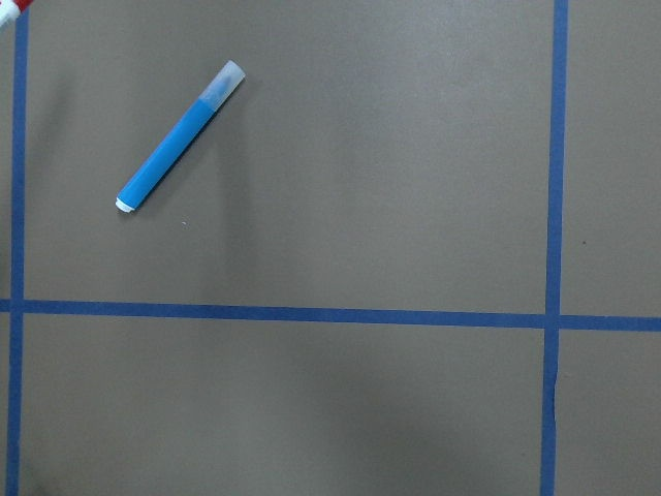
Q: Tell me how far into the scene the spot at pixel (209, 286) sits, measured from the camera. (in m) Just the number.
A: 0.351
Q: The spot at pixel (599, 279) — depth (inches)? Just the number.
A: 13.3
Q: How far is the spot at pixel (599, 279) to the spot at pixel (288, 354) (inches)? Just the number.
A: 9.0
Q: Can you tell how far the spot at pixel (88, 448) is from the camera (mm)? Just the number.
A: 355
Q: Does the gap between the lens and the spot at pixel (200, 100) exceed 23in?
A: no
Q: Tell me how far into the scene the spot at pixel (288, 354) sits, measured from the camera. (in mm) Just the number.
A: 349
